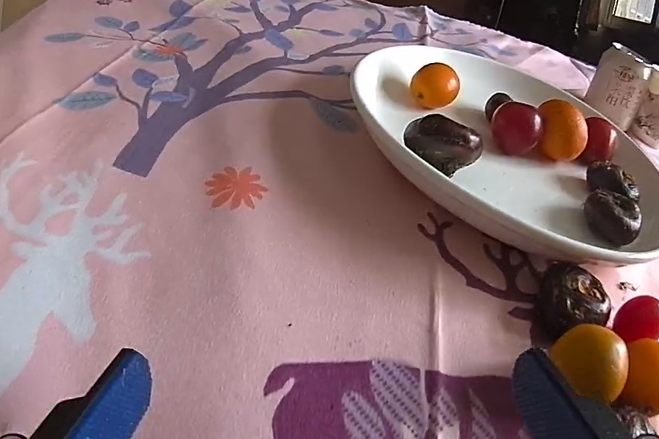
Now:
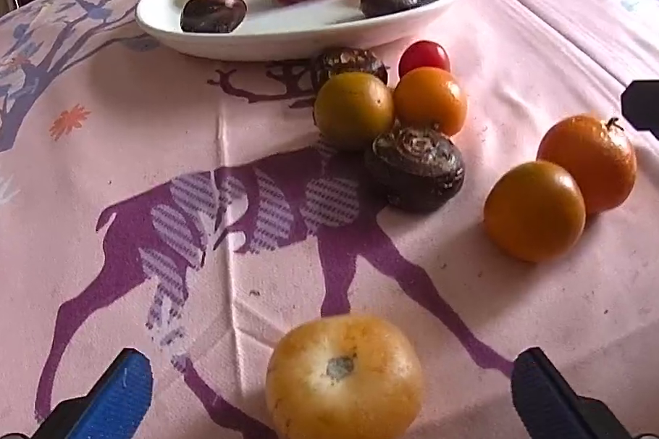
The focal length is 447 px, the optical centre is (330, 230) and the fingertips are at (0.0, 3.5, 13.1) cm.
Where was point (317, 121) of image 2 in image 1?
[541, 352]
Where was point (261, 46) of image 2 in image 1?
[494, 221]
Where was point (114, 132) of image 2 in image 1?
[299, 244]
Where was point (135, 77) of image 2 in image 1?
[328, 168]
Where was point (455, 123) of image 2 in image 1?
out of view
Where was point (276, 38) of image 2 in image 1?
[517, 225]
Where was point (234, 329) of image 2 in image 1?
out of view
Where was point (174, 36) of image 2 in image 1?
[395, 146]
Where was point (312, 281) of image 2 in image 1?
out of view
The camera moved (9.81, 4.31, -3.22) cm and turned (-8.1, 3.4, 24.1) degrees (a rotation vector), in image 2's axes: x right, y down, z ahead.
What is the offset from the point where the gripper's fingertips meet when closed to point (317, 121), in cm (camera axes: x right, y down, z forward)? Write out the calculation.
Same point in image 1: (541, 352)
Lens distortion: too large to triangulate
Depth by eye ≈ 19.9 cm
Right of the camera = (x - centre x) · depth / focal length = (317 - 330) · 19.9 / 447 = -0.6 cm
Down from the camera = (y - centre y) · depth / focal length = (121 - 230) · 19.9 / 447 = -4.9 cm
From the fingertips = (right, down, depth) - fingertips = (-0.6, -4.9, 19.9) - (0.0, 3.5, 13.1) = (-0.6, -8.4, 6.8) cm
Between the fingers? no
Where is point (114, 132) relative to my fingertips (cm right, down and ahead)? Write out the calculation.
Same point in image 1: (299, 244)
Lens distortion: too large to triangulate
Depth by eye ≈ 23.6 cm
Right of the camera ≈ -12.6 cm
Down from the camera ≈ -5.7 cm
From the fingertips = (right, down, depth) - fingertips = (-12.6, -5.7, 23.6) - (0.0, 3.5, 13.1) = (-12.6, -9.2, 10.5) cm
Between the fingers? no
